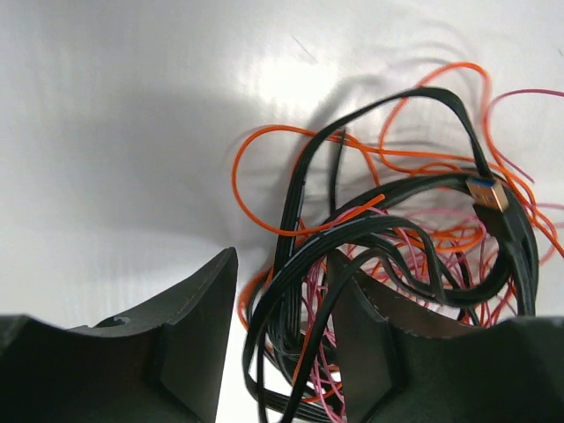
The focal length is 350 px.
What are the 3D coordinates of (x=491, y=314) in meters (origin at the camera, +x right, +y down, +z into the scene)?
(0.120, 0.056, 0.198)

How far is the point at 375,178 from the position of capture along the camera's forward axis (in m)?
0.162

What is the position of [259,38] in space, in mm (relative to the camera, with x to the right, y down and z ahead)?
(-9, -66, 127)

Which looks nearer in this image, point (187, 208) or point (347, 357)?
point (347, 357)

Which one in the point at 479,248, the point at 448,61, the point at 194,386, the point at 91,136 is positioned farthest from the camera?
the point at 479,248

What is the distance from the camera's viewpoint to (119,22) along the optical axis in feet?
0.377

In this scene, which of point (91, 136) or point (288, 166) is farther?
point (288, 166)

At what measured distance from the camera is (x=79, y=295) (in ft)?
0.491

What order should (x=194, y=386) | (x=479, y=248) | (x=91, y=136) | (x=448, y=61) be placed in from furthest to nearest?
(x=479, y=248) → (x=448, y=61) → (x=91, y=136) → (x=194, y=386)

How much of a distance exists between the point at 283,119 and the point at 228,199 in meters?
0.041

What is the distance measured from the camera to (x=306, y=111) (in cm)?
14.2

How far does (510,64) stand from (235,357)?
19.6 centimetres

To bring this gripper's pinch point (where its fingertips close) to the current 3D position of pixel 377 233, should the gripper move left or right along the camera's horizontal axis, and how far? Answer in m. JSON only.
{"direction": "right", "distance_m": 0.044}

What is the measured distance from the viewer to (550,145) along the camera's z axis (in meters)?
0.180

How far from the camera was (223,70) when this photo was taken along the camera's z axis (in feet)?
0.421

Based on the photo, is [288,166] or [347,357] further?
[288,166]

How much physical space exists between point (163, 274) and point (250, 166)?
0.063 meters

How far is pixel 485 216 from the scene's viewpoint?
15.1cm

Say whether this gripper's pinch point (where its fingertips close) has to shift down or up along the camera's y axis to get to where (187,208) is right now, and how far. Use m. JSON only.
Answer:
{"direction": "up", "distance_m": 0.021}

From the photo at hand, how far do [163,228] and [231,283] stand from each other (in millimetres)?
38

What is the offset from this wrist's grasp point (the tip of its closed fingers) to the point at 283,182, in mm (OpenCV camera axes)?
(1, -32, 2)

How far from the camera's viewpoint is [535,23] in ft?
0.495

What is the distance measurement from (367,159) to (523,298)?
9.2 centimetres

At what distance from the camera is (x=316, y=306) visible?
162 millimetres

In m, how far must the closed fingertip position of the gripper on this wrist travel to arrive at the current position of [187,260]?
0.042

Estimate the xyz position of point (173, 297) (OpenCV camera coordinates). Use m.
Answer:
(-0.029, 0.021, 0.092)

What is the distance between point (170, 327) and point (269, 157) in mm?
91
